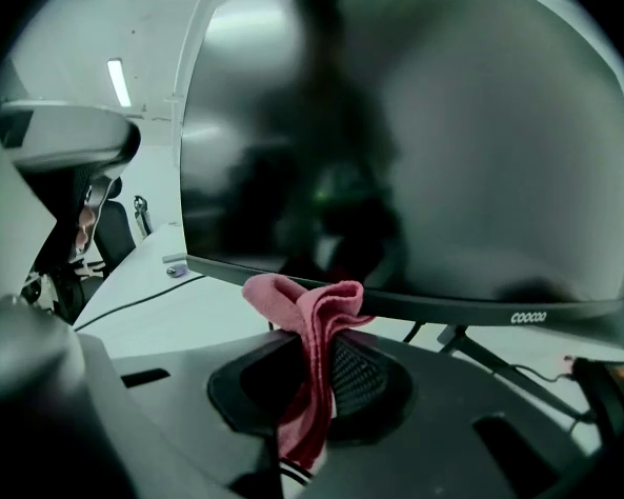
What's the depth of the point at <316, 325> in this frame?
9.2 cm
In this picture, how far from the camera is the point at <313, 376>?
9.0 cm
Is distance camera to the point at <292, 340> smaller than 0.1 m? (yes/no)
Yes
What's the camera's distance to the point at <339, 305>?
9.6 cm
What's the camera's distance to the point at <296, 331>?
9.4 cm
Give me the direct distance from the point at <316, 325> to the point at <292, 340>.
1.7 cm
